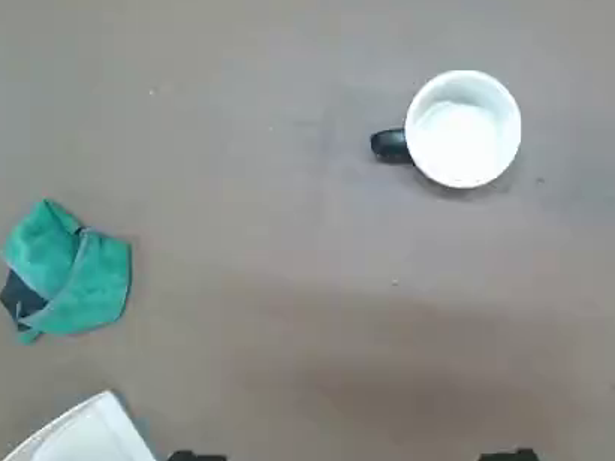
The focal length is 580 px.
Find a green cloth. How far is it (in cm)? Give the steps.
Location: (75, 265)
Endpoints: (56, 203), (82, 331)
Span in pixels = sqrt((82 - 56)^2 + (331 - 203)^2) = 131 px
Physical span: about 12.9 cm
Depth = focal length * physical span / span in pixels = 580 * 12.9 / 131 = 57.1 cm
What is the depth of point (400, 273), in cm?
57.8
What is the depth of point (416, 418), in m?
0.600
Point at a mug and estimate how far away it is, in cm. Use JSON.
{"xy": [460, 135], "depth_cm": 54.4}
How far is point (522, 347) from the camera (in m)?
0.589
